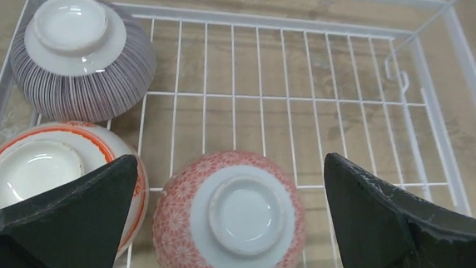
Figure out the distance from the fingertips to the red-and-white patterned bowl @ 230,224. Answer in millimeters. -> about 70 millimeters
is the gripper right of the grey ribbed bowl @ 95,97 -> yes
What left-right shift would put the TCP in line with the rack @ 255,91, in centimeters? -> right by 1.8 centimeters
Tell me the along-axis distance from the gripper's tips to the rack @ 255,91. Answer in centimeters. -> about 17.2 centimeters
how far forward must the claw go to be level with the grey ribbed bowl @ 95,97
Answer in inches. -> about 3.4 inches
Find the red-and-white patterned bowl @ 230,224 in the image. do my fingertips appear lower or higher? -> higher
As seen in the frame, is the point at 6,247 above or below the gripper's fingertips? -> below
